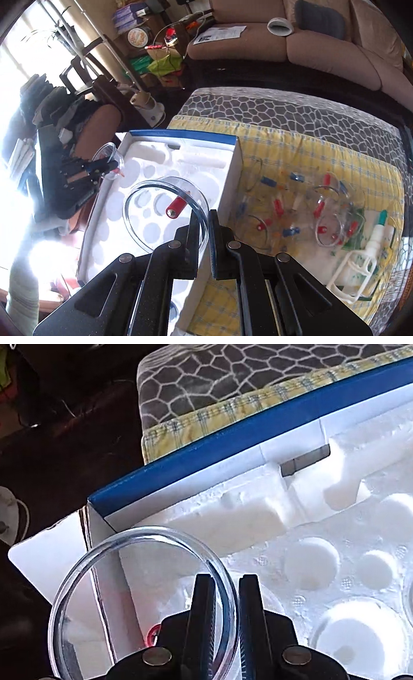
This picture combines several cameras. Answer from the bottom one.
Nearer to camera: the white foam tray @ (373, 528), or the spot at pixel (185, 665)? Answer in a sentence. Looking at the white foam tray @ (373, 528) and the spot at pixel (185, 665), the camera sits closer to the spot at pixel (185, 665).
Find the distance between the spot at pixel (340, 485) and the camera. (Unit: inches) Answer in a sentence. The distance from the camera to the spot at pixel (340, 485) is 8 in.
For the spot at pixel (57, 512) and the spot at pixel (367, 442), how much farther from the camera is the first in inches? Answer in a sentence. The depth of the spot at pixel (57, 512) minus the depth of the spot at pixel (367, 442) comes out to 26 in.
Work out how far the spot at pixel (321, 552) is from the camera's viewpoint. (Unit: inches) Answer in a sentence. By my estimate, the spot at pixel (321, 552) is 7 in from the camera.
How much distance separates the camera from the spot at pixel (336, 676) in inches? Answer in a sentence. Seen from the camera, the spot at pixel (336, 676) lies at a depth of 3 in.
